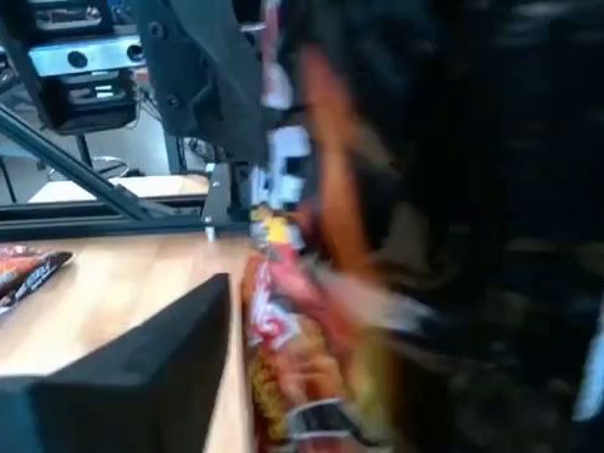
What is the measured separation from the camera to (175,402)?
6.5cm

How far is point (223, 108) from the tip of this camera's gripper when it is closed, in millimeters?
78

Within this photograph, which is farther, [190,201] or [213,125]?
[190,201]

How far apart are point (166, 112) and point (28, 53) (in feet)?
0.171

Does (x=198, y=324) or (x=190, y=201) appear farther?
(x=190, y=201)

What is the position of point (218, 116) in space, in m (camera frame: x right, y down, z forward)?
(-0.031, -0.040, 0.148)

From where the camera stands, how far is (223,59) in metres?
0.120

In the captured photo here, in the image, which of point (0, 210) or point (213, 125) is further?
point (0, 210)

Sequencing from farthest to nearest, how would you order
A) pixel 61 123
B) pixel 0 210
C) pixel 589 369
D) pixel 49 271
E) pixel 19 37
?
pixel 0 210
pixel 49 271
pixel 61 123
pixel 19 37
pixel 589 369

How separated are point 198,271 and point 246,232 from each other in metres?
0.088

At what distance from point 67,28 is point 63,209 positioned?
17.66 inches

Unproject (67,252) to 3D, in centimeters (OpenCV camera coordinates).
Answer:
(-26.4, 2.9, 44.6)

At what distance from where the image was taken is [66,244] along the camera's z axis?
493 millimetres

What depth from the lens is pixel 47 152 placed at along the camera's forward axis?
450mm

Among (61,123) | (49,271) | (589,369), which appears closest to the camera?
(589,369)

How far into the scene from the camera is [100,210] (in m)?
0.528

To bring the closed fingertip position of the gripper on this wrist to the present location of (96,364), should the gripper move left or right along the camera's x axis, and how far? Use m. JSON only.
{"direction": "left", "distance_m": 0.037}

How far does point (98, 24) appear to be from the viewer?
149mm

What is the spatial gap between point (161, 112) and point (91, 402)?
0.128m

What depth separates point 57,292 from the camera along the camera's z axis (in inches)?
16.17

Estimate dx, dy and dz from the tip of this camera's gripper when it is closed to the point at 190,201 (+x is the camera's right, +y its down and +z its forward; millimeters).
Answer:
(-160, -52, 448)

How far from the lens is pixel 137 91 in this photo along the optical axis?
0.538ft

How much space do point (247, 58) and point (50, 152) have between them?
1.407ft

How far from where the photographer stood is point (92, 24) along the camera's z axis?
0.488ft

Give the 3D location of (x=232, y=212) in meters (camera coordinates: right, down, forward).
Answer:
(-0.090, -0.018, 0.519)

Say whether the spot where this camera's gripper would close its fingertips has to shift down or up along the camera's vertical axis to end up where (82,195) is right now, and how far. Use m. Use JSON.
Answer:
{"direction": "up", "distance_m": 0.066}

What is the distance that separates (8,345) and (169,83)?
0.332m
